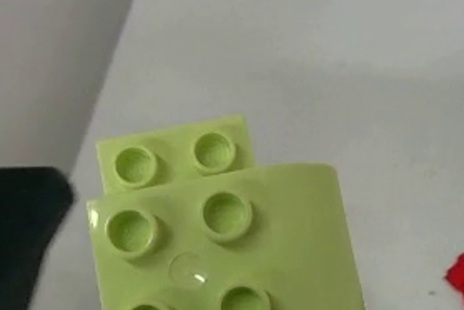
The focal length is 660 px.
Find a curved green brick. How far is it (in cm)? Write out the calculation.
Position in the image: (218, 267)
Endpoints: (101, 289), (349, 242)
Size in pixels = √((349 - 101)² + (289 - 242)²) = 252 px
Real size ≈ 4.4 cm
Distance from the camera = focal length · real size / size in pixels = 660 · 4.4 / 252 = 11.5 cm
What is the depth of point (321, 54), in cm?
41.9
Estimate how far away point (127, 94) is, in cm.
61.9
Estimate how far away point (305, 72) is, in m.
0.426
